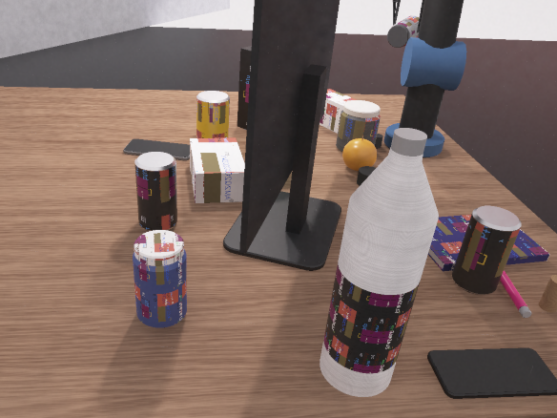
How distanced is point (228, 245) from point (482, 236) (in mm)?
378

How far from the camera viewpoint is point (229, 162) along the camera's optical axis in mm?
968

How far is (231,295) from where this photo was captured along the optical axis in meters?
0.738

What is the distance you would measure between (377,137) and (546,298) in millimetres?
569

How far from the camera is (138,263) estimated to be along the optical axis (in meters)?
0.620

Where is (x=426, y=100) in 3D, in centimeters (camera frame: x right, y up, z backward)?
(32.9, 24.1, -117.4)

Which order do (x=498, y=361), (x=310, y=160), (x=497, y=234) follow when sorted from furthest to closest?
(x=310, y=160), (x=497, y=234), (x=498, y=361)

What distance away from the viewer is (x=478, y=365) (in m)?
0.655

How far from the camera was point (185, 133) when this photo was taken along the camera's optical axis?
1.230 meters

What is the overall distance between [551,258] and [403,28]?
822mm

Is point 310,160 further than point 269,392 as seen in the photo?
Yes

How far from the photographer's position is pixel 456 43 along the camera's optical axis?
1.136 meters

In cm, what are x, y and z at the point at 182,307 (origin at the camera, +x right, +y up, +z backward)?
(-12.6, -13.0, -66.8)

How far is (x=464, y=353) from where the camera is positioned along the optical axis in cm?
67.2

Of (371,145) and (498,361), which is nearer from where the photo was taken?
(498,361)

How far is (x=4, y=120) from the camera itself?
1206 millimetres

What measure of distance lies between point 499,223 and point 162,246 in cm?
46.5
